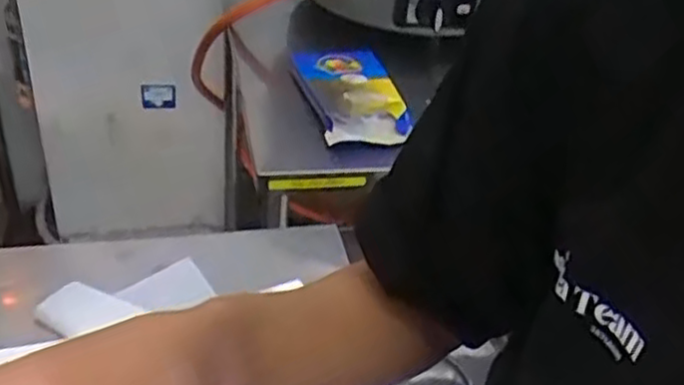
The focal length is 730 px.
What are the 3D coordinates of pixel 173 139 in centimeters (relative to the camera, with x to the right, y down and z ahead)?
(-41.3, -13.1, 179.6)

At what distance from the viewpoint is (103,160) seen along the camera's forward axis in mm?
1696

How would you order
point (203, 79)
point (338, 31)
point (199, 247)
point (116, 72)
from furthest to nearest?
point (116, 72) > point (203, 79) > point (338, 31) > point (199, 247)

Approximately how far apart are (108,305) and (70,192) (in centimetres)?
115.9

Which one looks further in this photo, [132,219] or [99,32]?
[132,219]

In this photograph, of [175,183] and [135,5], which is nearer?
[135,5]

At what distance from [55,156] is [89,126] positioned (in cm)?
9.8

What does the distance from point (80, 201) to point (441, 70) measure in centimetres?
105.9

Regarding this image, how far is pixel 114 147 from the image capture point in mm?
1697

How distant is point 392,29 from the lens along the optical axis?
1.01m

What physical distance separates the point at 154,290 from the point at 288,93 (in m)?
0.50

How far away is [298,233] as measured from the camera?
2.450 ft

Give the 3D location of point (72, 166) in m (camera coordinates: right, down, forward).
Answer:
(-0.610, -0.060, 1.654)

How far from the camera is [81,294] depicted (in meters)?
0.63

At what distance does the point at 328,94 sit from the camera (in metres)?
0.90

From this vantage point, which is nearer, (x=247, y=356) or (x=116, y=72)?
(x=247, y=356)

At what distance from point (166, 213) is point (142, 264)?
125.7 centimetres

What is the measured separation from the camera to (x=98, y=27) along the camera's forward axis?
1.47 meters

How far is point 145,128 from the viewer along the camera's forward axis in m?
1.73

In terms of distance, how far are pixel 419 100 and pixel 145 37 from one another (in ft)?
2.68

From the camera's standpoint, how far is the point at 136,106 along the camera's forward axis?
1.68m

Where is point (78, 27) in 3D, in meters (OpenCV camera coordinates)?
(-0.518, -0.324, 1.436)

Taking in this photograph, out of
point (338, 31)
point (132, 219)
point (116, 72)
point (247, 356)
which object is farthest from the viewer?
point (132, 219)
